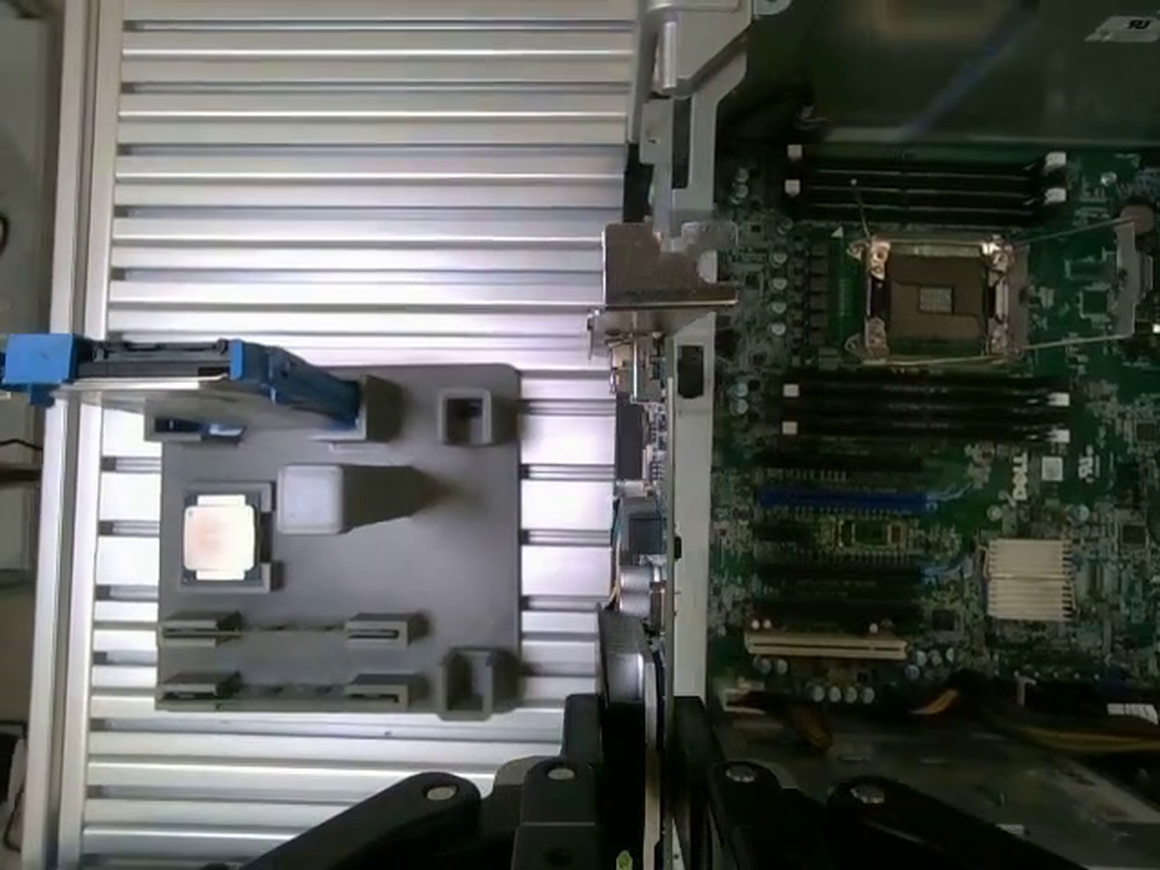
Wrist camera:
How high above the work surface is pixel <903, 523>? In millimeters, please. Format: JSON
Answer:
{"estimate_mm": 19}
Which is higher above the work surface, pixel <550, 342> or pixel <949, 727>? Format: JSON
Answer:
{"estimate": "pixel <949, 727>"}
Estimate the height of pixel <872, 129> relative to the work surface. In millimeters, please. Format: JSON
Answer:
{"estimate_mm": 31}
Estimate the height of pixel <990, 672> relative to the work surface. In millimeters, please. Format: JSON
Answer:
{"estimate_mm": 16}
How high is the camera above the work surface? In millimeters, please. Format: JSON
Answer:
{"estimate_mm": 430}
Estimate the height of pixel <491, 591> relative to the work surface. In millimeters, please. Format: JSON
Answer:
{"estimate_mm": 0}
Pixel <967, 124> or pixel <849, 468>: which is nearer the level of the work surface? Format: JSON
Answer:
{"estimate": "pixel <849, 468>"}
